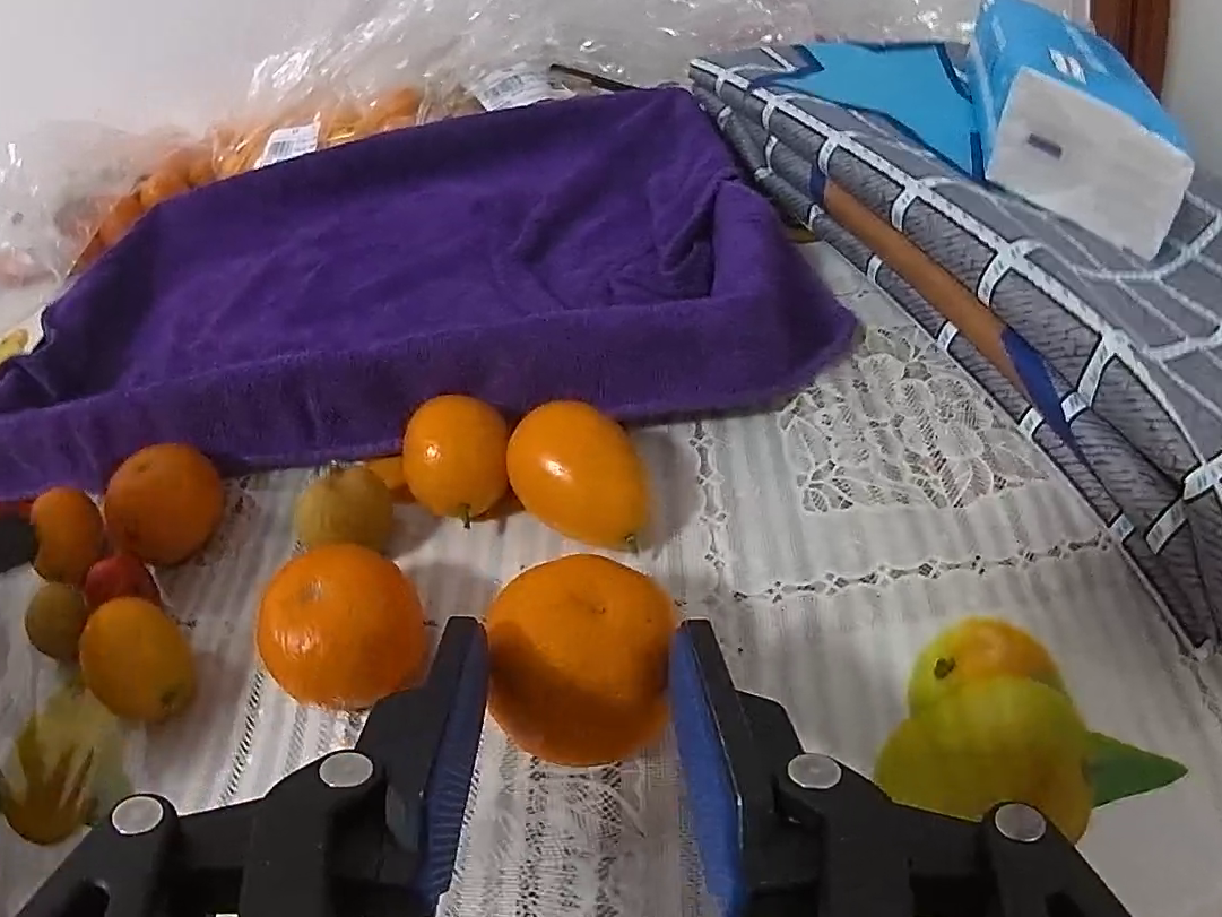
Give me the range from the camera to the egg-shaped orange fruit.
~6.6 inches.

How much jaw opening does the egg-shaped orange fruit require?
~1.6 inches.

